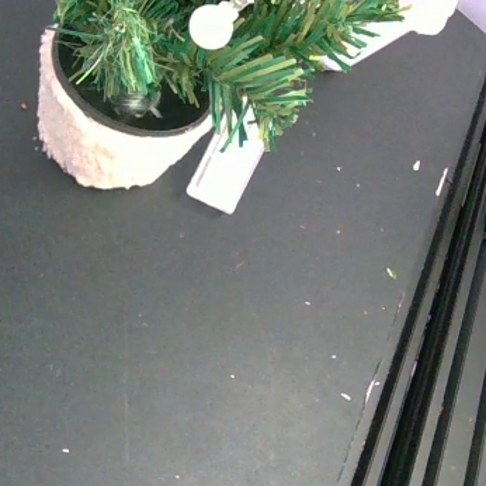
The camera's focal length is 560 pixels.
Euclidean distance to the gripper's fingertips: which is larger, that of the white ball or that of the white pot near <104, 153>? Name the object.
the white pot
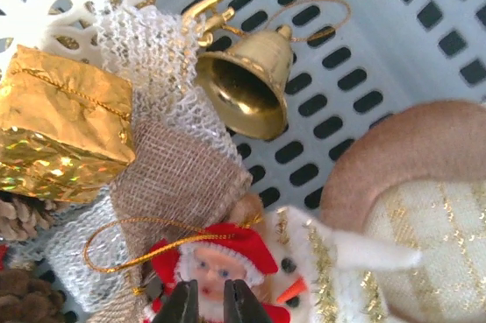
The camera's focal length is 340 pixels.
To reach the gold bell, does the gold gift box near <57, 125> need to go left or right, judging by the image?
right
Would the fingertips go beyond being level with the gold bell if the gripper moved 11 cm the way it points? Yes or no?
yes
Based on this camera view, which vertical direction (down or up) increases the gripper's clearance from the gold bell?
down
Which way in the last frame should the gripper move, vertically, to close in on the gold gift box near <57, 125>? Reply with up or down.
up
